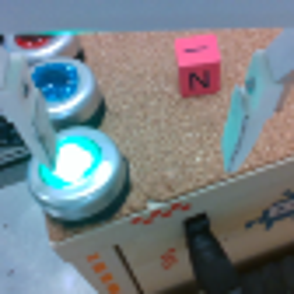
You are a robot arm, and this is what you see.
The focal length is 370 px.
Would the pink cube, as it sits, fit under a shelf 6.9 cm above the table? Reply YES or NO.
YES
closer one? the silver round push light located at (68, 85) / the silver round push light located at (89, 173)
The silver round push light located at (89, 173)
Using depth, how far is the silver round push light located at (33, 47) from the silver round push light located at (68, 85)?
About 6.8 cm
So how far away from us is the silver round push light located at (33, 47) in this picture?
About 33.3 cm
